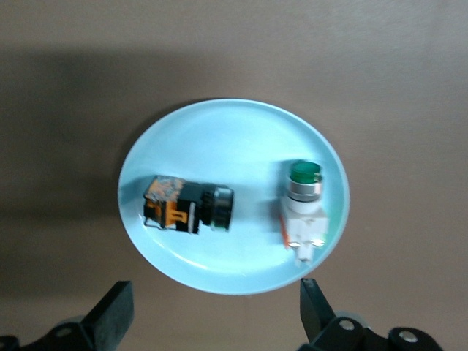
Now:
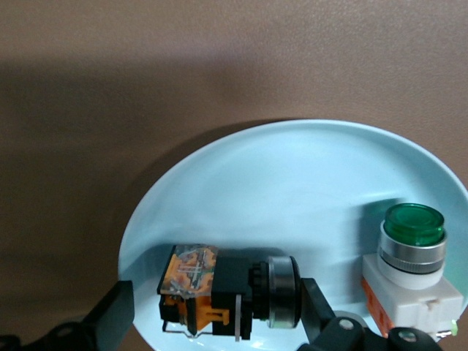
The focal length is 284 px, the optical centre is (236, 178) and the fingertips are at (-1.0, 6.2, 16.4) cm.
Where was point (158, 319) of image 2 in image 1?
[141, 218]
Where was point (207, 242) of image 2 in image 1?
[178, 176]
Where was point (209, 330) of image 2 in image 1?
[173, 227]
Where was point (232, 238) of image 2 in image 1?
[196, 176]
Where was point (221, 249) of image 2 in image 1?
[188, 181]
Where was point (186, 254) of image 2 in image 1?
[164, 181]
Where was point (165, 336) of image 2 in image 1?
[144, 229]
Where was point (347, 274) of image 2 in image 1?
[269, 208]
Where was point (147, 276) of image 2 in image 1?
[137, 196]
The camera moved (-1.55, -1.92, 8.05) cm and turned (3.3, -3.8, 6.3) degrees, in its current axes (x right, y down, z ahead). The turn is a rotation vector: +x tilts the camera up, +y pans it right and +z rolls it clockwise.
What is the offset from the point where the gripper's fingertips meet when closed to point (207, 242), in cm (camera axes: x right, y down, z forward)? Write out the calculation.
Same point in image 1: (178, 176)
Lens distortion: small
Without the rotation = (178, 176) rotated by (-3.3, 3.8, -6.3) degrees = (198, 198)
Parallax in y = 198 − 242 = -44 px
Pixels from centre = 198 − 178 = 20 px
Depth = (focal length × move down − pixels from centre × move ahead) / parallax = (284 × (-1.92) − 20 × 8.05) / (-44) = (-545.28 − 161) / (-44) = -706.28 / (-44) = 16.1 cm
Right of the camera = (x − centre x) × depth / focal length = (207 − 236) × 16.1 / 284 = -1.6 cm
Down from the camera = (y − centre y) × depth / focal length = (242 − 178) × 16.1 / 284 = 3.6 cm
From the fingertips = (right, down, depth) − fingertips = (-1.6, 3.6, 16.1) − (-1.0, 6.2, 16.4) = (-0.6, -2.6, -0.3) cm
Between the fingers? no
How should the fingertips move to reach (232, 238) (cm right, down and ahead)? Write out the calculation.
Same point in image 1: (196, 176)
Lens distortion: small
Without the rotation = (196, 176) rotated by (-3.3, 3.8, -6.3) degrees = (216, 196)
Parallax in y = 196 − 238 = -42 px
Pixels from centre = 196 − 178 = 18 px
Depth = (focal length × move down − pixels from centre × move ahead) / parallax = (284 × (-1.92) − 18 × 8.05) / (-42) = (-545.28 − 144.9) / (-42) = -690.18 / (-42) = 16.4 cm
Right of the camera = (x − centre x) × depth / focal length = (232 − 236) × 16.4 / 284 = -0.2 cm
Down from the camera = (y − centre y) × depth / focal length = (238 − 178) × 16.4 / 284 = 3.5 cm
From the fingertips = (right, down, depth) − fingertips = (-0.2, 3.5, 16.4) − (-1.0, 6.2, 16.4) = (0.8, -2.7, 0.0) cm
Between the fingers? no
